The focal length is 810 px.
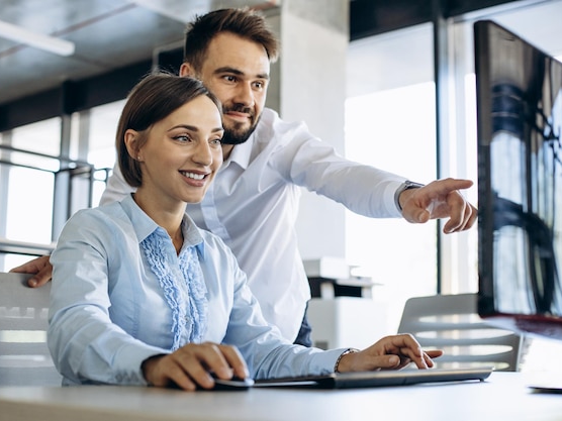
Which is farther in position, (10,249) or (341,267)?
(10,249)

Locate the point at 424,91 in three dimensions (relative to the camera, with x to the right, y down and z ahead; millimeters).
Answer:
(928, -774, 5257)

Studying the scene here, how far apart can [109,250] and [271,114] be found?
103 cm

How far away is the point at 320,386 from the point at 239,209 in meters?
1.18

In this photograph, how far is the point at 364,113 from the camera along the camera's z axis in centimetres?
563

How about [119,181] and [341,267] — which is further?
[341,267]

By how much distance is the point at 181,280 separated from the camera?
1264 mm

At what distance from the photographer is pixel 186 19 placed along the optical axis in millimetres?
5670

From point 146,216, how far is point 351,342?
2979 mm

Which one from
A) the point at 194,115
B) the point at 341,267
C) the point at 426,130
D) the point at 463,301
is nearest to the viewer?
the point at 194,115

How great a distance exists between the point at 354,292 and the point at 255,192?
2.45 metres

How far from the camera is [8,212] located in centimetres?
798

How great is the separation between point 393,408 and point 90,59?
22.0 ft

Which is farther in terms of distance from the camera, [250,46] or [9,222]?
[9,222]

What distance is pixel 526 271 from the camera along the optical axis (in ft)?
2.46

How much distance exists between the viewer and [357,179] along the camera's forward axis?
6.10 feet

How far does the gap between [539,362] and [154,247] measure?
342 cm

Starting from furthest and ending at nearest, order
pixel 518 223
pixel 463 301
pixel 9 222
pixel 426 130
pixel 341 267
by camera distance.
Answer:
pixel 9 222
pixel 426 130
pixel 341 267
pixel 463 301
pixel 518 223

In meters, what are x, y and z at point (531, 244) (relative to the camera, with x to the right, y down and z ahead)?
(0.24, 0.03, 0.77)

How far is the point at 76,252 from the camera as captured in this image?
45.5 inches

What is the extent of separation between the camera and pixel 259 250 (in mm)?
2021

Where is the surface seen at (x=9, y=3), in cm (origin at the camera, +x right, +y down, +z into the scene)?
(-195, -149, 577)

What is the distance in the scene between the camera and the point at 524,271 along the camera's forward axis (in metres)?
0.75
